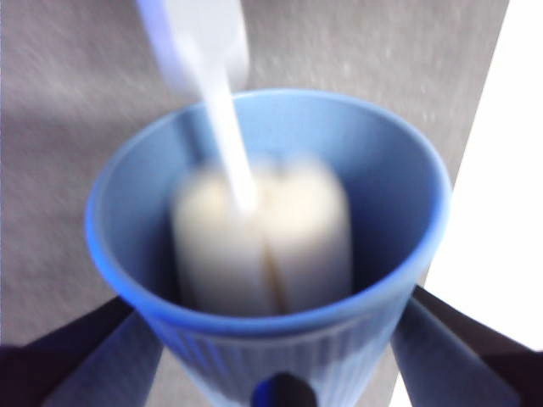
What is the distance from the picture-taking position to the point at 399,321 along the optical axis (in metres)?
0.104

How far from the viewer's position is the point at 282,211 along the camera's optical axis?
0.375 ft

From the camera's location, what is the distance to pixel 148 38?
186 millimetres

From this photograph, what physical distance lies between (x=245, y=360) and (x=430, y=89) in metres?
0.487

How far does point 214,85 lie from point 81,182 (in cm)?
10.9

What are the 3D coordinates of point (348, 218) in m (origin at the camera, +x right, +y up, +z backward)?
(0.023, -0.005, -0.127)

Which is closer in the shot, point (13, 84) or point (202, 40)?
point (202, 40)

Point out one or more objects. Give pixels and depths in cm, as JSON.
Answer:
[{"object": "blurred sponge", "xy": [264, 242], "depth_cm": 10.9}, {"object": "cup", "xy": [271, 326], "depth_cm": 6.3}]

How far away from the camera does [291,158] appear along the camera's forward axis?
0.127 metres

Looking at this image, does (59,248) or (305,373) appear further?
(59,248)

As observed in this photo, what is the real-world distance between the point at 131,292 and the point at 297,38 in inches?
9.51

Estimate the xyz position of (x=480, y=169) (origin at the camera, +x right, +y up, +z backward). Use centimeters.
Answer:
(34.6, 5.7, -65.8)

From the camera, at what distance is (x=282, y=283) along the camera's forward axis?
10.6 centimetres

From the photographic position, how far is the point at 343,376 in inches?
2.63

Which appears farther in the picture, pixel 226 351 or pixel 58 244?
pixel 58 244

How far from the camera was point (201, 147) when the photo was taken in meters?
0.120

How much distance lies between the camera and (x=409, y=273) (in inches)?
2.70

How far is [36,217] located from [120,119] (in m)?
0.059
